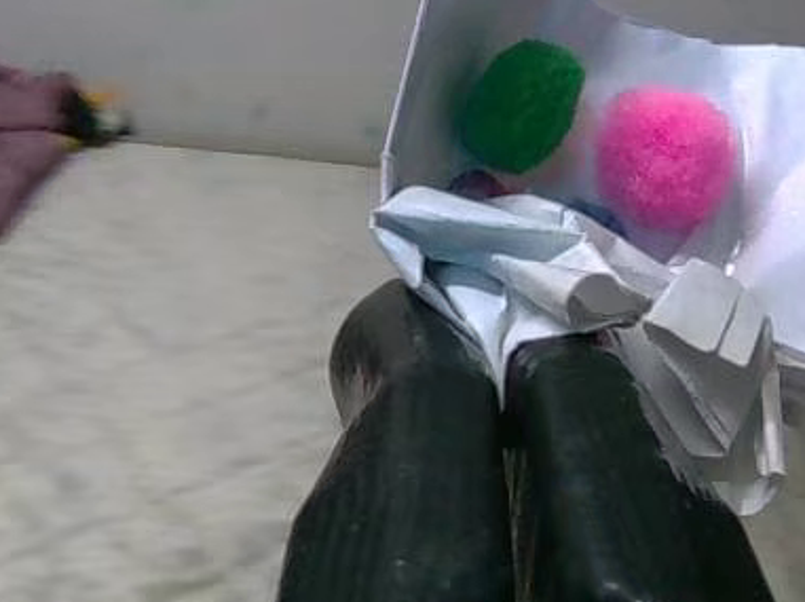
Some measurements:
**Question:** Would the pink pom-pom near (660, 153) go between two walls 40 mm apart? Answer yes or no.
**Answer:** Yes

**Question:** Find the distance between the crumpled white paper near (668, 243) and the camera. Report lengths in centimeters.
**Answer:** 13.3 cm

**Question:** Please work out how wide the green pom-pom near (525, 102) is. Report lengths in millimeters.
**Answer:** 16 mm

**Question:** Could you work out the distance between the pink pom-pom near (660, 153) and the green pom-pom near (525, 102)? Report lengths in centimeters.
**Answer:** 2.4 cm

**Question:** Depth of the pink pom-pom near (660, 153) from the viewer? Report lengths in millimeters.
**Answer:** 134 mm

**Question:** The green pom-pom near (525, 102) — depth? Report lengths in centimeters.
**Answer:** 12.8 cm

